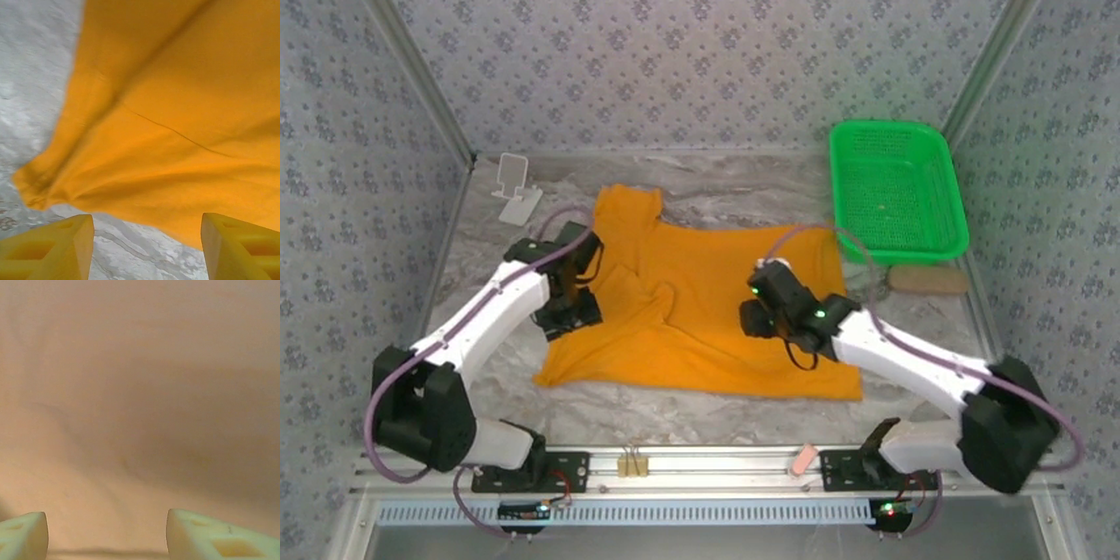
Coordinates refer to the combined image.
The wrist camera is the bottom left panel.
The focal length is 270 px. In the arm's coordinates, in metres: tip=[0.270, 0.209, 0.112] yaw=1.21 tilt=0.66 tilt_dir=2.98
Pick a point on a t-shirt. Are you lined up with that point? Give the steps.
T-shirt: pixel (124, 395)
Spot straight below the gripper: (127, 500)
Offset right in the image ≈ 0.001 m
Offset up in the image ≈ 0.074 m
Image right, in the arm's axes = (cos(yaw), sin(yaw)) = (cos(1.21), sin(1.21)) = (0.353, 0.936)
Image up, in the arm's axes = (-sin(yaw), cos(yaw)) = (-0.936, 0.353)
Move = offset right × image right + offset up × image up = 0.001 × (0.353, 0.936) + 0.074 × (-0.936, 0.353) = (-0.069, 0.027) m
Goal = tip + move = (0.270, 0.209) + (-0.069, 0.027) = (0.201, 0.236) m
Distance to move = √((-0.069)² + 0.027²) = 0.074 m
Lined up (within 0.02 m)? 0.074 ≥ 0.02, so no
